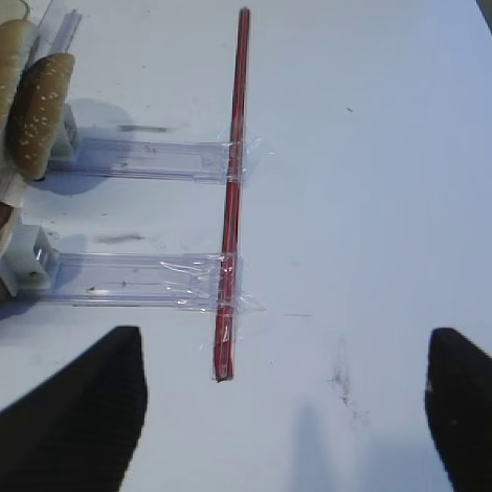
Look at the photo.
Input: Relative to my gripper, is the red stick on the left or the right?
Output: Left, judging by the image.
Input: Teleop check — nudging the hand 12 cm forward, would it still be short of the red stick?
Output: Yes.
